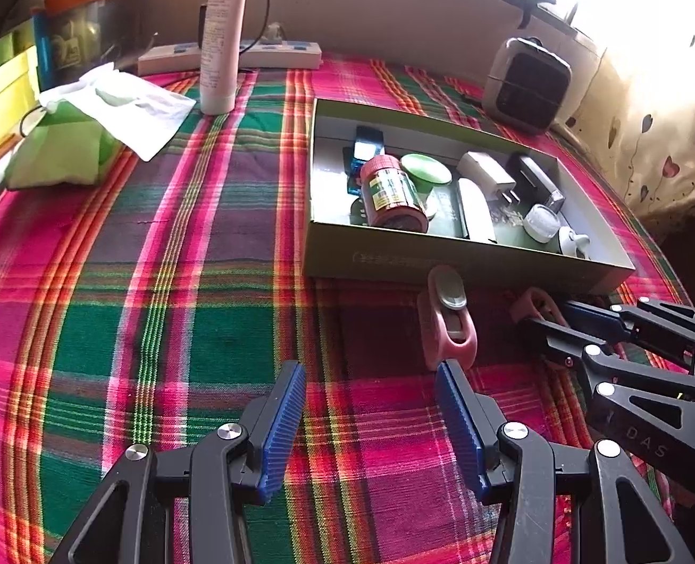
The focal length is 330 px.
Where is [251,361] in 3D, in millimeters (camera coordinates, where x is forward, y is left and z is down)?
(132, 41, 33)

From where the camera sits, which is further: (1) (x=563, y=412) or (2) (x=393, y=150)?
(2) (x=393, y=150)

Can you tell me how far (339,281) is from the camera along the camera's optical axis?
0.163 meters

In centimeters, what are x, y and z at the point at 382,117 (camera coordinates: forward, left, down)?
(23.5, -2.6, -13.0)

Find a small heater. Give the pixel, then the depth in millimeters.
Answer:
(528, 84), 339 millimeters

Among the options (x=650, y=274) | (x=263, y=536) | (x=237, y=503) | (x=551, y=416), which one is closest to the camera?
(x=237, y=503)

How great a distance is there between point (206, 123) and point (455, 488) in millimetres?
306

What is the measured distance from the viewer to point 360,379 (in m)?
0.135

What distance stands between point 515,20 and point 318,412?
694 mm

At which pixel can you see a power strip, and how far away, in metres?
(264, 53), 0.342 metres

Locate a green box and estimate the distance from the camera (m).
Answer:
(423, 262), 0.155 m

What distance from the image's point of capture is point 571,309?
0.157 meters

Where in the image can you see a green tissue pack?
[67,151]

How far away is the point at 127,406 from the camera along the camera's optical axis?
0.106 m

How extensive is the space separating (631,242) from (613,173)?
315 millimetres

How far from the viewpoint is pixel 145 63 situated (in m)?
0.302

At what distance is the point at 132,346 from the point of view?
0.402ft

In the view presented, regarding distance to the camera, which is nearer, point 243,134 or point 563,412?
point 563,412

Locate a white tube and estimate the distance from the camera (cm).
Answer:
(219, 37), 19.5 cm

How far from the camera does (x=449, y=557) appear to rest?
91 millimetres

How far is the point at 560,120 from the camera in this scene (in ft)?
1.617

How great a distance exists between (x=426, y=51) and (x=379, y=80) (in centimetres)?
20.0
